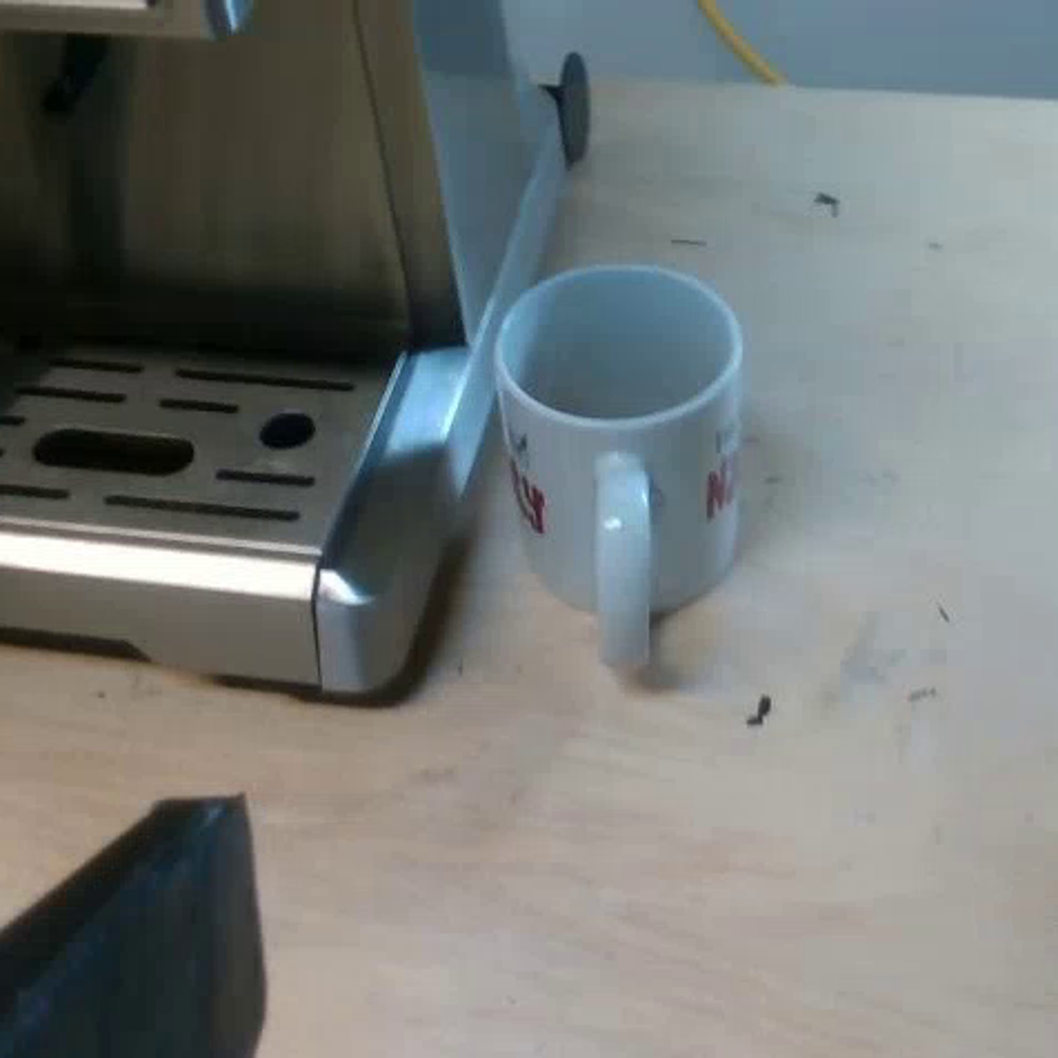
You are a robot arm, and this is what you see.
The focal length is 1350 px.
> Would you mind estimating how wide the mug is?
It measures about 0.076 meters.
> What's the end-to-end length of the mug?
0.139 meters, roughly.
